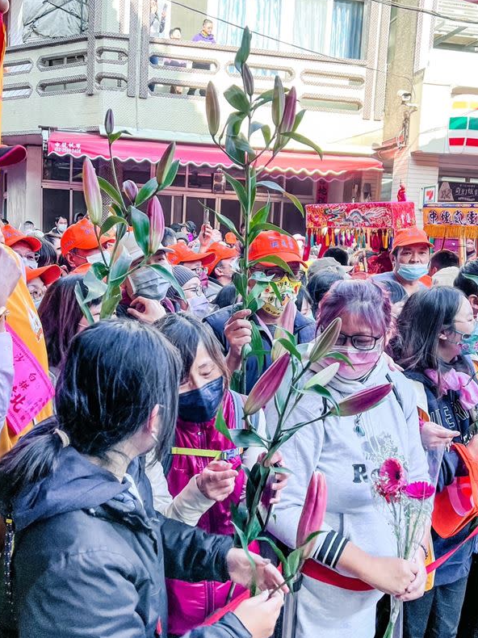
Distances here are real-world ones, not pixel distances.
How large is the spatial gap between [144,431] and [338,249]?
5.53 metres

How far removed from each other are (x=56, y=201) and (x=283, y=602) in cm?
1187

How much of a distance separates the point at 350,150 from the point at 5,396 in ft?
40.2

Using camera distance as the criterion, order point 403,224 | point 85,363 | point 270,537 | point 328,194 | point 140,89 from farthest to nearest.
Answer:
point 328,194
point 140,89
point 403,224
point 270,537
point 85,363

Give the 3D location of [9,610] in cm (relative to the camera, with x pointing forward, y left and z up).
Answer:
(123, 41, -53)

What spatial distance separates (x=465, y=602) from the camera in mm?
2896

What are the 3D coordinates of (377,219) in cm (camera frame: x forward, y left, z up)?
(702, -145, 104)

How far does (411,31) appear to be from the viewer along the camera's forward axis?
12.5 meters

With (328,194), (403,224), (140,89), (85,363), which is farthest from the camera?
(328,194)

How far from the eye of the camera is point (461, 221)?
6.87 meters

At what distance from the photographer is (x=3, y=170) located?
534 inches

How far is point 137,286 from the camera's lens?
2498mm

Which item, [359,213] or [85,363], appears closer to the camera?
[85,363]

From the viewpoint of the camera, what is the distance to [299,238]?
7162 mm

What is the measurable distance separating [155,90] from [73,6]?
2.20m

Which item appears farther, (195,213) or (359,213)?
(195,213)

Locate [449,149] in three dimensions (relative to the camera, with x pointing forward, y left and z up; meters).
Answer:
(12.08, -3.79, 3.05)

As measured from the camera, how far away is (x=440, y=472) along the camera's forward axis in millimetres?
2311

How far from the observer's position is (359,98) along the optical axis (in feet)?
42.9

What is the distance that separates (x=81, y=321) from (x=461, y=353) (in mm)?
1370

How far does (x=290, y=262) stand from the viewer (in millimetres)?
4164

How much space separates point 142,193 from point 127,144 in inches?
421

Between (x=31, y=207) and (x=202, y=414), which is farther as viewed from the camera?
(x=31, y=207)
